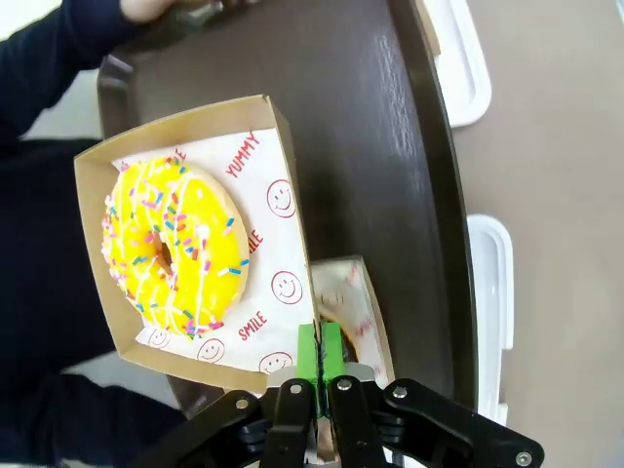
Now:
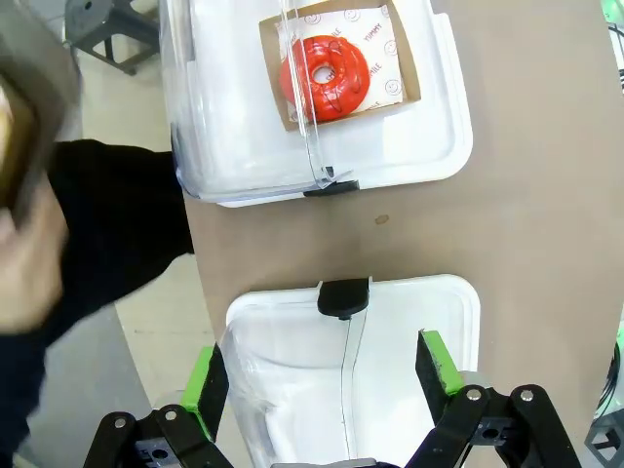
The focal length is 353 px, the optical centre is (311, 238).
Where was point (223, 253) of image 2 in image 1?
hidden
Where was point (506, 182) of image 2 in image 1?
[528, 130]
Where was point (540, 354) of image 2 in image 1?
[577, 304]
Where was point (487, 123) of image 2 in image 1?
[506, 78]
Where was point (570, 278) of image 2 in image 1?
[600, 224]
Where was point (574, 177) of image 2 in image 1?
[593, 126]
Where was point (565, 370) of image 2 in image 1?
[603, 324]
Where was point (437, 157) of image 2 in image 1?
[461, 106]
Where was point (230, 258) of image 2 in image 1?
hidden
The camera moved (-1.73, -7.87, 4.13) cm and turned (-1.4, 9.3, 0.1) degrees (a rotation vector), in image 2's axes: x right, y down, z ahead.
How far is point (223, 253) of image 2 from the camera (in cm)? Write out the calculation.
Match in image 1: hidden, so can't triangulate
Depth ≈ 43.5 cm
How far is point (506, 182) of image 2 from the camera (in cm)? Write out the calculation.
Match in image 1: (528, 130)
Lens distortion: too large to triangulate
Depth ≈ 35.7 cm
